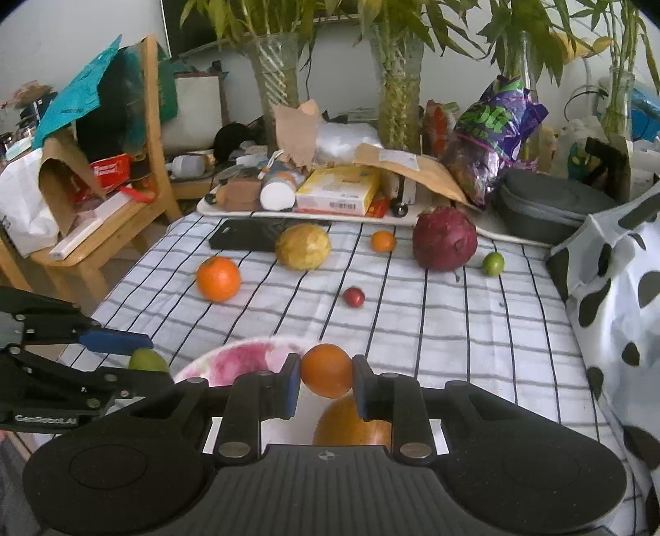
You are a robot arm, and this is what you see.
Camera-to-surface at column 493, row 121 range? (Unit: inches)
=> 13.6in.
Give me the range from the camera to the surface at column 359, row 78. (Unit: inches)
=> 33.3in.
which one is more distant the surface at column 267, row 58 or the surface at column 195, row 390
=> The surface at column 267, row 58.
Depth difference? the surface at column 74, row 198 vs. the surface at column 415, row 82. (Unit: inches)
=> 11.9in.
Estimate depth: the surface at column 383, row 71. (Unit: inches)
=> 16.1in.
